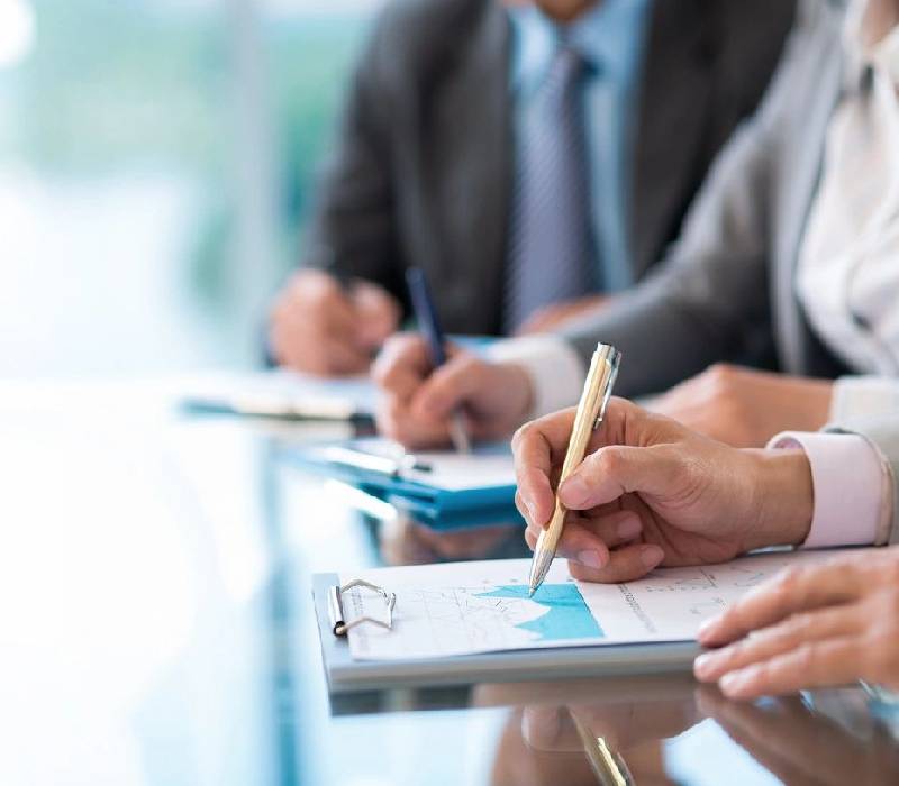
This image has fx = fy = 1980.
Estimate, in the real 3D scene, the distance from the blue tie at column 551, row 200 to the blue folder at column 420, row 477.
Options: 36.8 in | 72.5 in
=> 36.8 in
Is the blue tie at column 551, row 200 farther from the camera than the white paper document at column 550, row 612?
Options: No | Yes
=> Yes
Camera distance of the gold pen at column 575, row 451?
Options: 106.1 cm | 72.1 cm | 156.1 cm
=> 106.1 cm
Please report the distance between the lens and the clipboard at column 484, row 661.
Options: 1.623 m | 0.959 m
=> 0.959 m
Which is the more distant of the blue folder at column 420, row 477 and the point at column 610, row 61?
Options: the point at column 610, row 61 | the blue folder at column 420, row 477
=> the point at column 610, row 61
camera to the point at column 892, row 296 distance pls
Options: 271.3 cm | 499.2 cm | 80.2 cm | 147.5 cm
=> 147.5 cm
